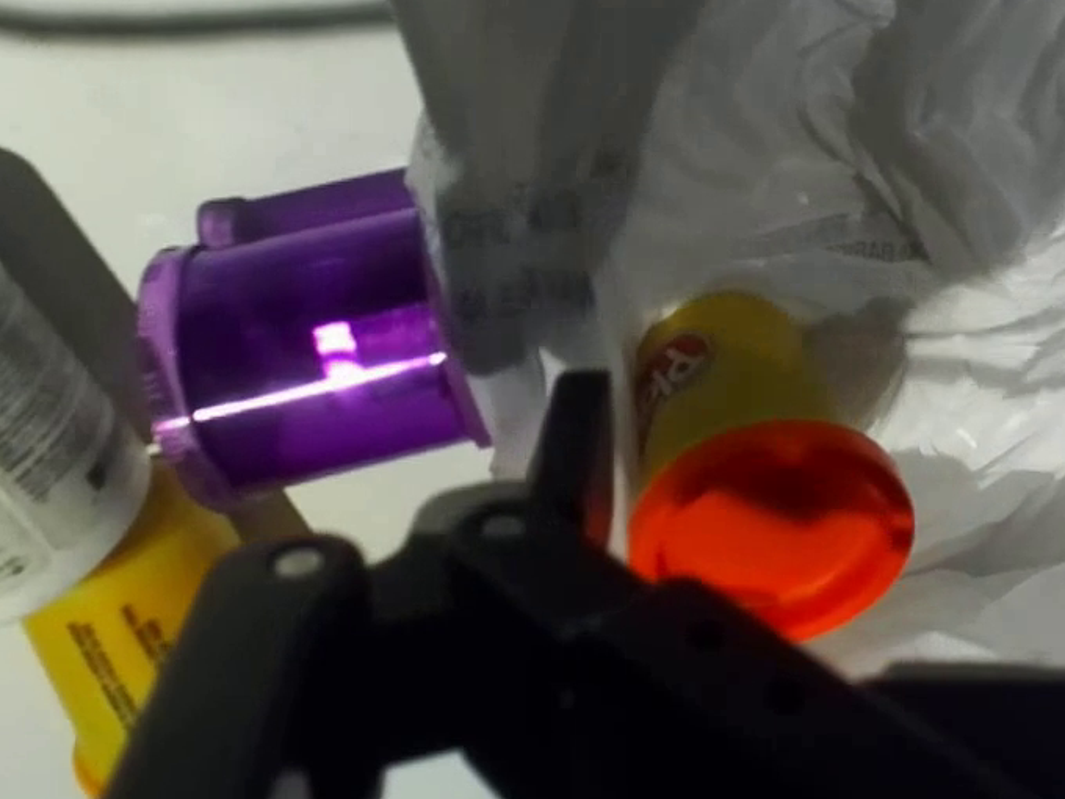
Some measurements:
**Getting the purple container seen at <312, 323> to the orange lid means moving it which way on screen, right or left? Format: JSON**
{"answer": "right"}

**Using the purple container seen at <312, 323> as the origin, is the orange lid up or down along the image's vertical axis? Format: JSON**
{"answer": "down"}

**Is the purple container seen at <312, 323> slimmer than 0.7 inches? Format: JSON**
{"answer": false}

